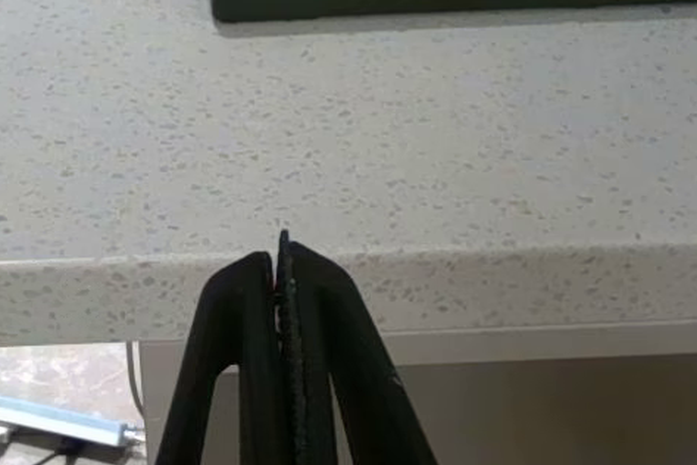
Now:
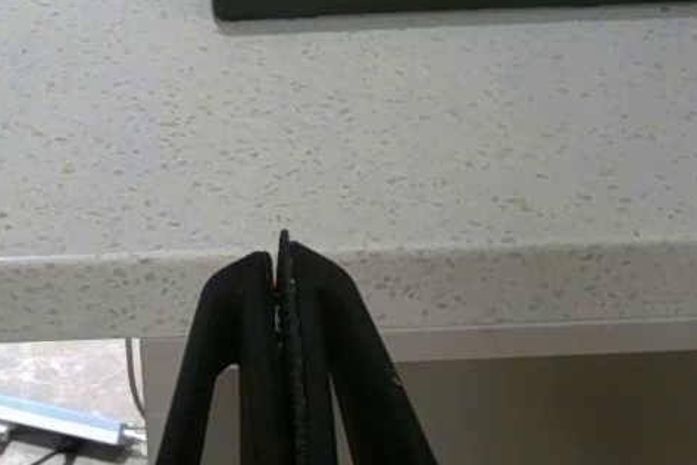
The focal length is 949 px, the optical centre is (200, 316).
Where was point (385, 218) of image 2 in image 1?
[386, 221]
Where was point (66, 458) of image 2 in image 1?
[67, 459]
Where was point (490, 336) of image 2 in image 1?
[491, 339]
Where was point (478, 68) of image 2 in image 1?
[479, 70]
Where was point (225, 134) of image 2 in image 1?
[225, 137]
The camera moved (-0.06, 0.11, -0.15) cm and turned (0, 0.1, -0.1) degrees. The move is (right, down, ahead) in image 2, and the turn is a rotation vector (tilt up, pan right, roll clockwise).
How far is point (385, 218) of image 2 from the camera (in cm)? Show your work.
Same point in image 1: (386, 221)
Lens distortion: small
Without the rotation = (386, 221) rotated by (0, -0.1, 0.1) degrees = (384, 221)
Shift in y = 221 - 218 = 3 px, too small to triangulate
Depth ≈ 32.4 cm
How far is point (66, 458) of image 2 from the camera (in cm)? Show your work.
Same point in image 1: (67, 459)
Lens distortion: small
Without the rotation = (67, 459) rotated by (0, -0.1, 0.1) degrees = (65, 459)
Shift in x = 65 - 66 = -1 px, too small to triangulate
Depth ≈ 136.5 cm
